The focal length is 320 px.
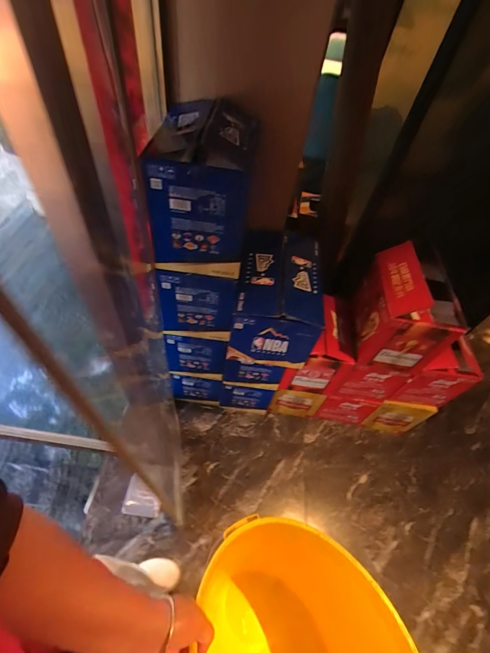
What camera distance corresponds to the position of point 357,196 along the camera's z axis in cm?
132.0

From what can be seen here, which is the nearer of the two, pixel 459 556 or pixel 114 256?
pixel 114 256

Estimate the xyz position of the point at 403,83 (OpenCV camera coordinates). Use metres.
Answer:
(0.547, -0.839, 1.090)

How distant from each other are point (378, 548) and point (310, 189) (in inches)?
64.60

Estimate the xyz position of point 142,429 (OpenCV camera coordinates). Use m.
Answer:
(-0.419, 0.425, 1.297)

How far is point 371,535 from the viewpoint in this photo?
1193 millimetres

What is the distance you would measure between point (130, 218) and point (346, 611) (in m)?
0.829

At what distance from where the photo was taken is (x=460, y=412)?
4.921ft

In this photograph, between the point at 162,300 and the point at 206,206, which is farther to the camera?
the point at 162,300

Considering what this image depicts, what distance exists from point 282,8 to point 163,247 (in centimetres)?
49.4

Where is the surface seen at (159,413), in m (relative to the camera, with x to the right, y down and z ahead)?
(-0.363, 0.368, 1.338)

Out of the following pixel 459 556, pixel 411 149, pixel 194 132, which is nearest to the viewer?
pixel 194 132

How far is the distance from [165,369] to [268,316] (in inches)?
21.46

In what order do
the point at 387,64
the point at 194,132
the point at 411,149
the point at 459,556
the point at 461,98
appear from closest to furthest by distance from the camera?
1. the point at 194,132
2. the point at 461,98
3. the point at 411,149
4. the point at 387,64
5. the point at 459,556

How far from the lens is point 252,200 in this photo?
2.195 feet

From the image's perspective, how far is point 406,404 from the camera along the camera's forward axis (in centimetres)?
125.0

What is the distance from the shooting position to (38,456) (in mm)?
1399

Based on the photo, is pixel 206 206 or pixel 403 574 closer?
pixel 206 206

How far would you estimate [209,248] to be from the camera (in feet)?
2.417

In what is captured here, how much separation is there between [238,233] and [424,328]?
589 millimetres

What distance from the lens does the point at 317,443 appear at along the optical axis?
4.571 feet

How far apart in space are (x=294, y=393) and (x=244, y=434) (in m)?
0.301

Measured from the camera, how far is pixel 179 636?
1.270 feet
